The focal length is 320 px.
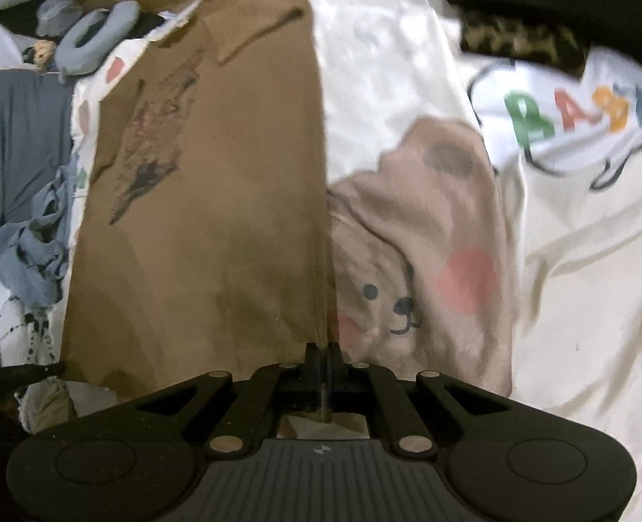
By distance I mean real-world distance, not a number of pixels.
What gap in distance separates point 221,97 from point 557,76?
0.343m

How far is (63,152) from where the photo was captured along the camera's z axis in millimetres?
703

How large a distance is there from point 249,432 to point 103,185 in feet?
2.044

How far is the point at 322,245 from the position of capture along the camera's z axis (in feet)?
0.785

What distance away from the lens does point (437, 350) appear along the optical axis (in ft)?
0.565

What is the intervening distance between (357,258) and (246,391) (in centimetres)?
16.1

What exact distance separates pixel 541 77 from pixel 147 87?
0.617 metres

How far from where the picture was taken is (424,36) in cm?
20.4

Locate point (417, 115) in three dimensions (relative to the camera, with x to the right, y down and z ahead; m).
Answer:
(0.068, -0.103, 0.204)

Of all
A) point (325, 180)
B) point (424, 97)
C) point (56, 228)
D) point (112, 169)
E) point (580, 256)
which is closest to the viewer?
point (580, 256)

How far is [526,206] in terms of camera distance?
6.34 inches

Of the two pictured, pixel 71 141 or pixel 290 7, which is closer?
pixel 290 7

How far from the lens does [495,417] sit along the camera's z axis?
0.062m

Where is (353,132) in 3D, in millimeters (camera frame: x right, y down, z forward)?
(24, -99, 233)

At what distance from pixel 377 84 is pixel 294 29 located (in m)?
0.162

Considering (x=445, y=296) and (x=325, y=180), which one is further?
(x=325, y=180)

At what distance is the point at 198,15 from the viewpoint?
44.2 centimetres

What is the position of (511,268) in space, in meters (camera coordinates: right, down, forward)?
(0.104, 0.003, 0.155)

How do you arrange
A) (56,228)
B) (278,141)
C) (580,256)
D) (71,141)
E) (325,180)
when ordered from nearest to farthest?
1. (580,256)
2. (325,180)
3. (278,141)
4. (56,228)
5. (71,141)

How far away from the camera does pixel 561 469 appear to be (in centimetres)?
3.9

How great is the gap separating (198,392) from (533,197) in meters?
0.194

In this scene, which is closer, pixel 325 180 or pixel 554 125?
pixel 554 125

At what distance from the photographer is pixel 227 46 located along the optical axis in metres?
0.353
